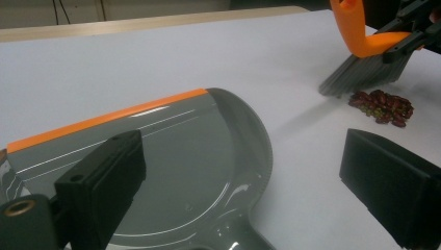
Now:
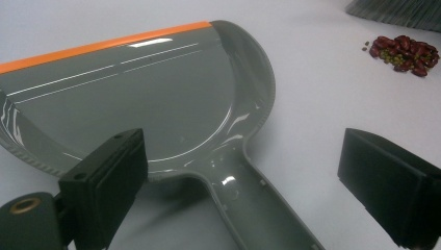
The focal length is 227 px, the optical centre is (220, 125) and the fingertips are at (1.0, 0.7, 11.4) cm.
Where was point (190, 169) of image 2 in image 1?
[195, 241]
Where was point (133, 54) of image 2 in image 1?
[137, 124]
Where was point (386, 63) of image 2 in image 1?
[368, 115]
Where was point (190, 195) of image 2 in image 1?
out of view
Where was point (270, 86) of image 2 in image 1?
[268, 152]
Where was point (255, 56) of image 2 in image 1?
[250, 121]
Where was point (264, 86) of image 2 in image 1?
[262, 153]
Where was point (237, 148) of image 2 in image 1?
[243, 214]
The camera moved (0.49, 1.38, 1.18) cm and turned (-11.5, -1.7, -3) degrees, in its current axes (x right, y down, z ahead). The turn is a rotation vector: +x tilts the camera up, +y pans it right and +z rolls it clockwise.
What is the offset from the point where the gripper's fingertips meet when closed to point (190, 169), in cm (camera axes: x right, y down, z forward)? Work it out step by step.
Match in image 1: (195, 241)
Lens distortion: small, but the point shifts too little to triangulate reliably
Estimated depth ≈ 13.9 cm
Right of the camera = (x − centre x) × depth / focal length = (190 − 220) × 13.9 / 227 = -1.8 cm
Down from the camera = (y − centre y) × depth / focal length = (169 − 125) × 13.9 / 227 = 2.7 cm
Offset = (right, down, depth) − fingertips = (-1.8, 2.7, 13.9) − (1.0, 0.7, 11.4) = (-2.8, 2.0, 2.5) cm
Between the fingers? no
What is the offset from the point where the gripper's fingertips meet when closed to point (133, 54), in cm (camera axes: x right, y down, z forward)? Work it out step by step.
Match in image 1: (137, 124)
Lens distortion: small
Corrected for the turn = (137, 124) rotated by (11.5, 1.7, 3) degrees = (144, 74)
Disparity in y = 74 − 54 = 20 px
Pixels from centre = 74 − 125 = -51 px
Depth = (focal length × move down − pixels from centre × move ahead) / disparity = (227 × 1.38 − (-51) × 1.18) / 20 = (313.26 − (-60.18)) / 20 = 373.44 / 20 = 18.7 cm
Right of the camera = (x − centre x) × depth / focal length = (133 − 220) × 18.7 / 227 = -7.2 cm
Down from the camera = (y − centre y) × depth / focal length = (54 − 125) × 18.7 / 227 = -5.8 cm
Offset = (right, down, depth) − fingertips = (-7.2, -5.8, 18.7) − (1.0, 0.7, 11.4) = (-8.2, -6.5, 7.3) cm
Between the fingers? no
